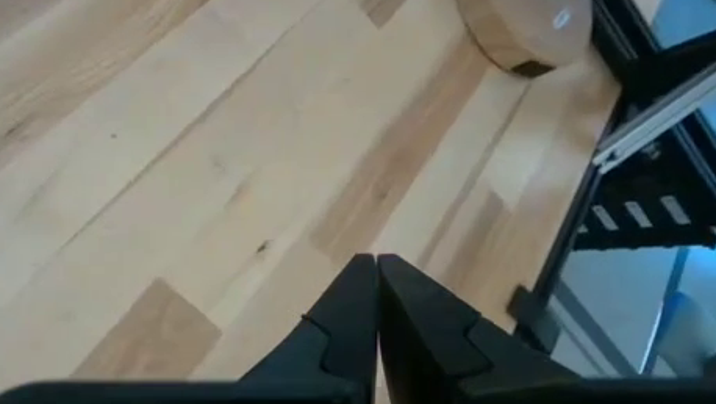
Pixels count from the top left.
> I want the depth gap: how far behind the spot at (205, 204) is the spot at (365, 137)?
About 6.6 centimetres.
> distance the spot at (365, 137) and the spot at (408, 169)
About 4.1 centimetres apart.
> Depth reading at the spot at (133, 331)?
Somewhere near 24.7 centimetres.
